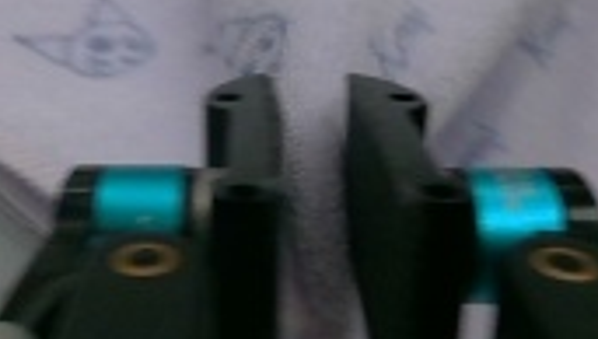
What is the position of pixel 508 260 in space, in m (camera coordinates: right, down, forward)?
(0.019, 0.008, 0.074)

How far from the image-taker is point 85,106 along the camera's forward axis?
16.4 centimetres

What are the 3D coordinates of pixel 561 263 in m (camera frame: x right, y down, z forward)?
(0.025, 0.009, 0.075)

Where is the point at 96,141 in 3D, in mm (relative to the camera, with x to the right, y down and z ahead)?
(-44, -6, 160)

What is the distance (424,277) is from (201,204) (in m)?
0.025

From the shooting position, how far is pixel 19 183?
0.486 feet

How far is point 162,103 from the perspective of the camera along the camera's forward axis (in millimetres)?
170

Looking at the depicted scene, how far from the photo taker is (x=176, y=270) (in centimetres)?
6.8

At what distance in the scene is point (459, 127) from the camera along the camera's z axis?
0.192 m

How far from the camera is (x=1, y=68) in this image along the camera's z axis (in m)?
0.163

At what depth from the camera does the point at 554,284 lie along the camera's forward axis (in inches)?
2.78

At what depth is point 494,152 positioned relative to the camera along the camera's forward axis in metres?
0.194

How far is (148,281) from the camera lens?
0.219ft
